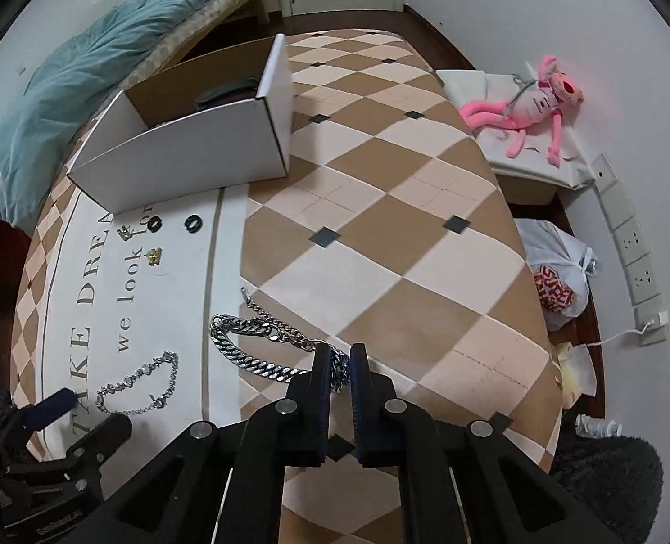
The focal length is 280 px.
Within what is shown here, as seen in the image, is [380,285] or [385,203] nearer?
[380,285]

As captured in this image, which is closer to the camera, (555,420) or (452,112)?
(555,420)

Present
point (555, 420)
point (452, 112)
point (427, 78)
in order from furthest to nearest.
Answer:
point (427, 78) → point (452, 112) → point (555, 420)

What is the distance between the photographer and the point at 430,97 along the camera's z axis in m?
0.221

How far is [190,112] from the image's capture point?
23.0cm

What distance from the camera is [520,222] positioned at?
545 mm

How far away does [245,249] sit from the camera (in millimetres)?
171

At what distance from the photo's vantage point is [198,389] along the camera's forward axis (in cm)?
13.9

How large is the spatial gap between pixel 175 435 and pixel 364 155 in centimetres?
23.2

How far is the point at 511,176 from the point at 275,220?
0.578 metres

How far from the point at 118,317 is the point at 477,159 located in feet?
0.990

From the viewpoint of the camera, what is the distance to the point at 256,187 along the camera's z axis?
190 millimetres

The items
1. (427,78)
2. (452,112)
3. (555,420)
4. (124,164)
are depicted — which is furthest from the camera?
(427,78)

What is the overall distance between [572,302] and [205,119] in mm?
619

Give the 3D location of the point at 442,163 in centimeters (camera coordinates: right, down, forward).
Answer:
(8.0, -8.1, 18.5)

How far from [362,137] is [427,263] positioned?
0.116m

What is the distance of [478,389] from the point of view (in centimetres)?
12.0

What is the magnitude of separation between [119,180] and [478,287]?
262 millimetres

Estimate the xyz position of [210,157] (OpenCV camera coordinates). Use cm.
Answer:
(-8.3, -7.7, 16.2)

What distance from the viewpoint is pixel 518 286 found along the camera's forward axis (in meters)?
0.138

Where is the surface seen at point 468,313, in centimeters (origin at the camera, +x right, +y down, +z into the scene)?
(7.3, 2.2, 13.8)

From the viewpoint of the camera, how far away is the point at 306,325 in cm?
15.0

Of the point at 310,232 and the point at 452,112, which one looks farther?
the point at 452,112
